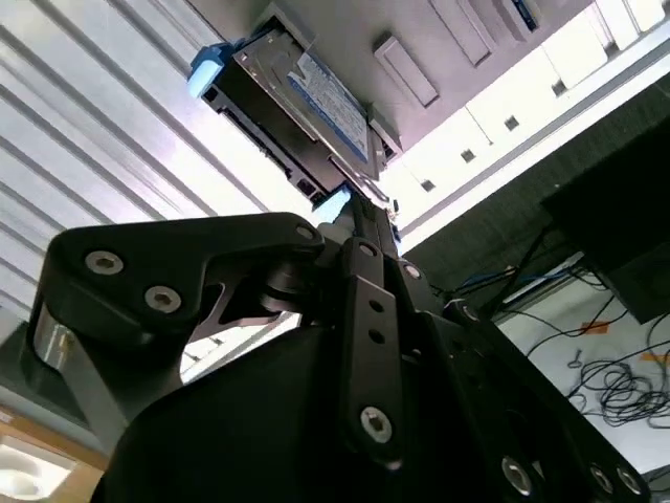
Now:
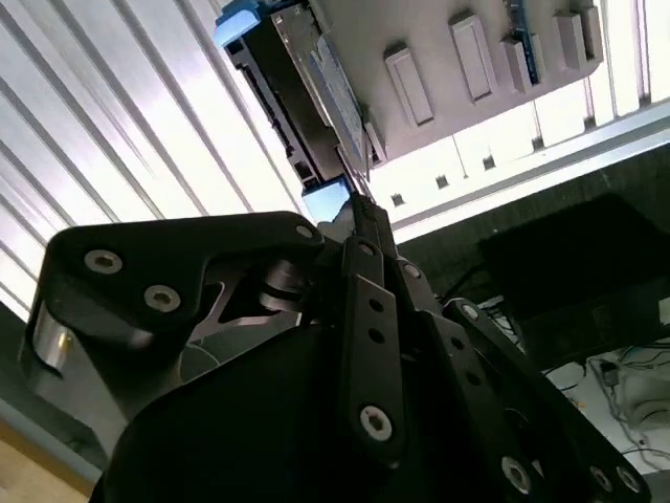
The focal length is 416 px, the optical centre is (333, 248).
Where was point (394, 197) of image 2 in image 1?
[424, 184]
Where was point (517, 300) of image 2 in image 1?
[599, 251]
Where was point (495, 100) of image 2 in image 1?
[497, 58]
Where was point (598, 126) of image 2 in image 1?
[622, 49]
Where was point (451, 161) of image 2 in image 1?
[472, 132]
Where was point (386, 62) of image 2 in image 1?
[375, 55]
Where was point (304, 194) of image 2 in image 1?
[313, 209]
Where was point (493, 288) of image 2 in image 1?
[572, 245]
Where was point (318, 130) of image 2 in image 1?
[308, 146]
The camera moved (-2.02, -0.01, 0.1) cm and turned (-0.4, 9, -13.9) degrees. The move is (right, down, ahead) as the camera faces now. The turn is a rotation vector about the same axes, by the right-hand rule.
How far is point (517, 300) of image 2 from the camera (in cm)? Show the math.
In image 1: (599, 251)
Lens distortion: small
With the camera's turn undone = (599, 251) rotated by (0.4, -9, 13.9) degrees = (508, 299)
Disparity in x = 508 - 517 = -9 px, too small to triangulate
Estimated depth ≈ 106.8 cm
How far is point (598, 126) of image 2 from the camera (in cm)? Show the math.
In image 1: (622, 49)
Lens distortion: small
With the camera's turn undone = (622, 49) rotated by (0.4, -9, 13.9) degrees = (570, 126)
Disparity in x = 570 - 598 = -28 px
Pixels from centre = 570 - 333 = 237 px
Depth = (focal length * move right - pixels from centre * move ahead) / disparity = (416 * (-2.02) - 237 * 0.1) / (-28) = (-840.32 - 23.7) / (-28) = -864.02 / (-28) = 30.9 cm
